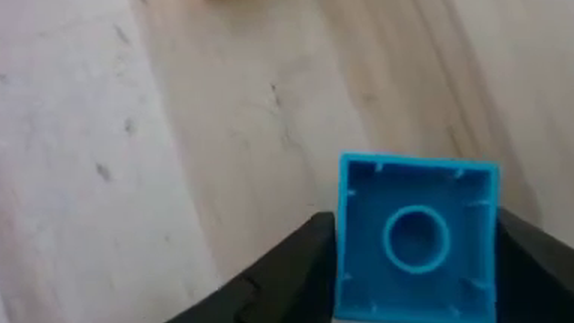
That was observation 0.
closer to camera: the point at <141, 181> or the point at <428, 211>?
point at <428, 211>

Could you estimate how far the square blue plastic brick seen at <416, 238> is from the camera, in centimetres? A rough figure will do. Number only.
10

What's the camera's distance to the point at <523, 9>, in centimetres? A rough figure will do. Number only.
12

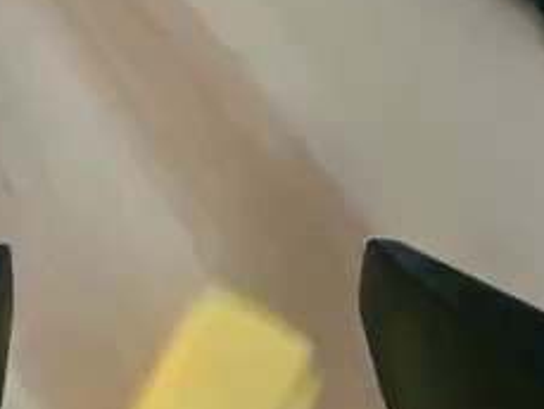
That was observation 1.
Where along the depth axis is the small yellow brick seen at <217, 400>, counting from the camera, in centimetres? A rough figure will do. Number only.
12

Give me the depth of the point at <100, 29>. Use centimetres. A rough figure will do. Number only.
17

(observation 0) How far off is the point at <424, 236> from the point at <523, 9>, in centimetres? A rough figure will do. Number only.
7

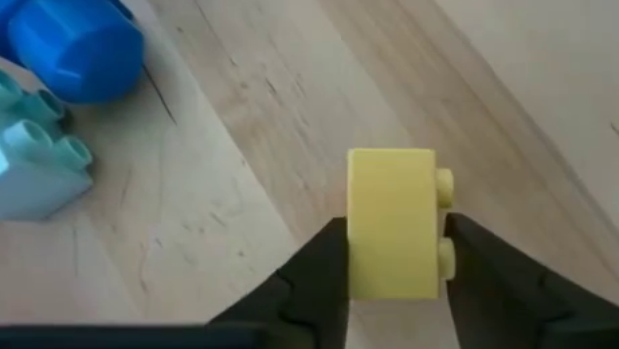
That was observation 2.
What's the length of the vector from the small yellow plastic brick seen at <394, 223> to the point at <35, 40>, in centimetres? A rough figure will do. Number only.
9

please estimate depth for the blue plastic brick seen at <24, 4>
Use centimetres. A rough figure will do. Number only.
11

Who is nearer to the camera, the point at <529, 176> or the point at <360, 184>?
point at <360, 184>

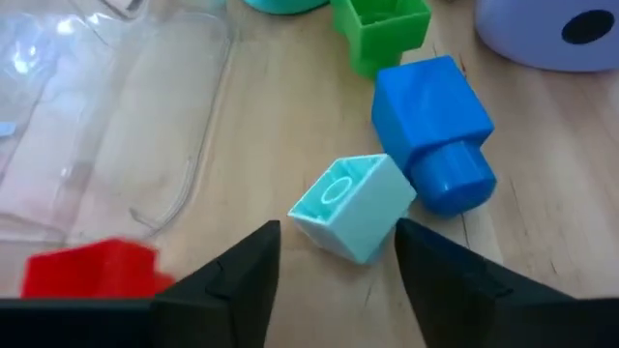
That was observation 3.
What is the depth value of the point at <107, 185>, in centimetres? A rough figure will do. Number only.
14

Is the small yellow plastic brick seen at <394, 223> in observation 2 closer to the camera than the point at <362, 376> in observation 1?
yes

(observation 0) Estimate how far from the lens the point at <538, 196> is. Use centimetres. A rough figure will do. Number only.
11

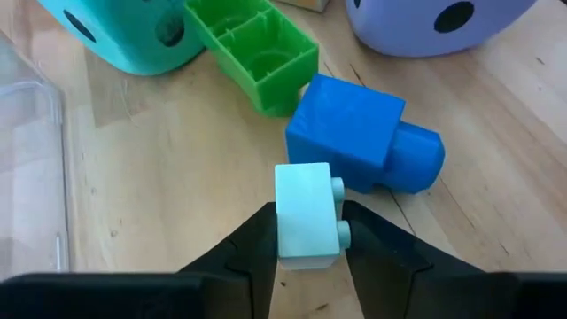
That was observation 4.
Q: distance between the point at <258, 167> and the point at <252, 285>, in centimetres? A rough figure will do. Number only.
8

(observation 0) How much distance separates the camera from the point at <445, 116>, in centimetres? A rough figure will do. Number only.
12

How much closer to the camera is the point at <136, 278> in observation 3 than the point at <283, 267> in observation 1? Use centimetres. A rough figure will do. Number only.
7

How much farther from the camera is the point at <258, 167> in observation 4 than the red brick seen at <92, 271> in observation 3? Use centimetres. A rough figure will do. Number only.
5

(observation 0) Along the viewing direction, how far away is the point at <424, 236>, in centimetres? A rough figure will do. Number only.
10

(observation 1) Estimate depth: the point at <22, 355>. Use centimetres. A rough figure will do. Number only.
15

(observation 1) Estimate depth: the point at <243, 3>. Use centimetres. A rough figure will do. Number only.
17

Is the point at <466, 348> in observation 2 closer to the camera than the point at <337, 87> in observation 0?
yes

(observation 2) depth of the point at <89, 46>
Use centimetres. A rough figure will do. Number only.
11

